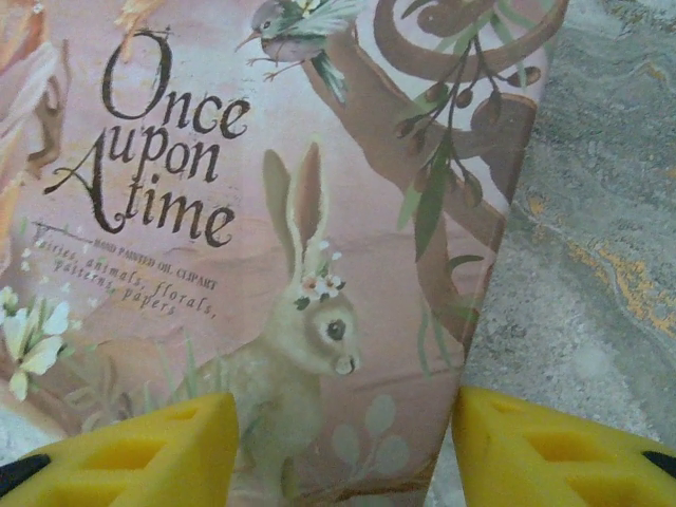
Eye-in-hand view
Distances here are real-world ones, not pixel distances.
The estimated distance from the spot at 294,95 to the spot at 15,358 is 118 mm.
The spot at 294,95 lies at roughly 102 mm from the camera.
In this image, the depth of the spot at 15,358 is roughly 127 mm.
The spot at 586,161 appears at a camera distance of 155 mm.
distance from the spot at 400,131 to the spot at 586,161 is roughly 103 mm
The spot at 449,179 sits 87 mm from the camera.
